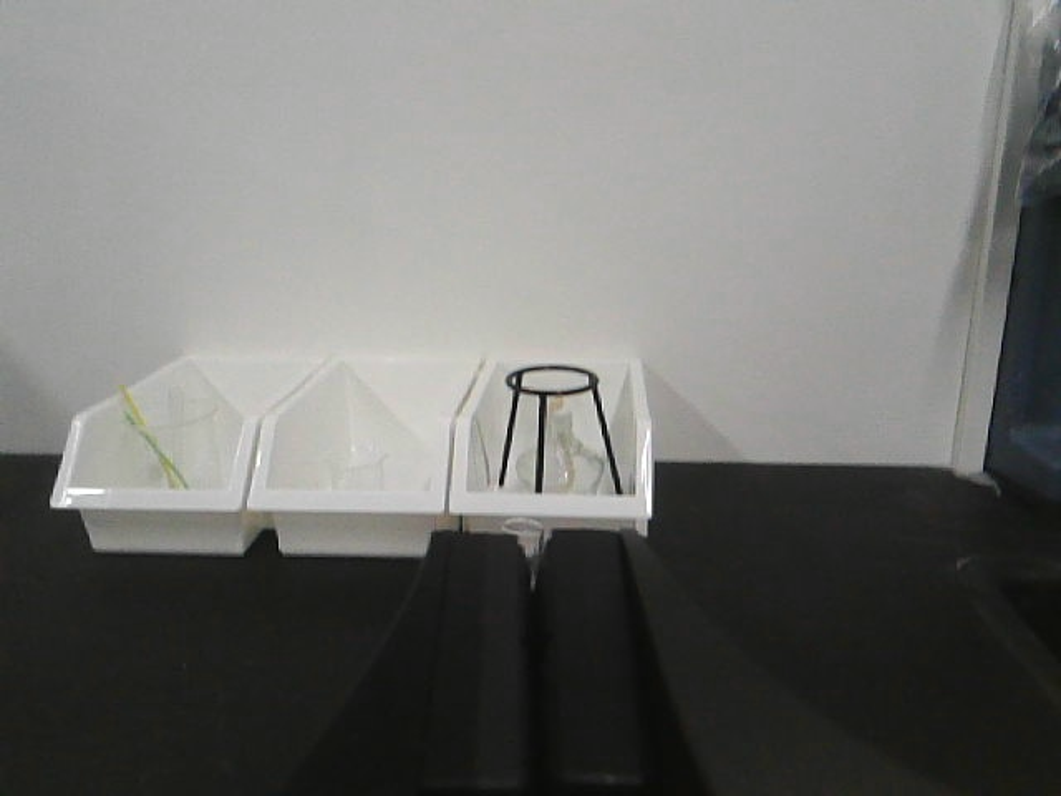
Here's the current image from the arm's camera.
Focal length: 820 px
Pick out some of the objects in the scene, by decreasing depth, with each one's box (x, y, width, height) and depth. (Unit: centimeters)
1. white plastic bin: [249, 357, 230, 200], 83.7 cm
2. white plastic bin: [51, 357, 269, 199], 72.6 cm
3. white plastic bin: [449, 360, 204, 174], 62.7 cm

